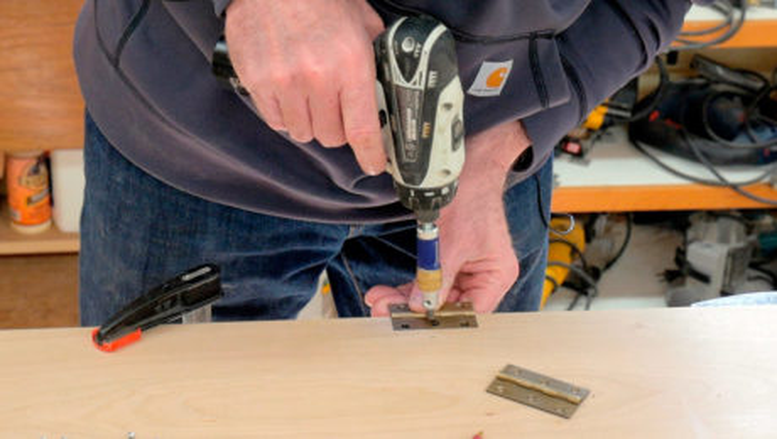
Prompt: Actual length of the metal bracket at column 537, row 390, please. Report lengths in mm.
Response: Maybe 68 mm.

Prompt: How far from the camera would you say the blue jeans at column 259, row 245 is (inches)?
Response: The camera is 50.9 in from the blue jeans at column 259, row 245.

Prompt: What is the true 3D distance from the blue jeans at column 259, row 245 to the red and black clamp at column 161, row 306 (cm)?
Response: 16.2 cm

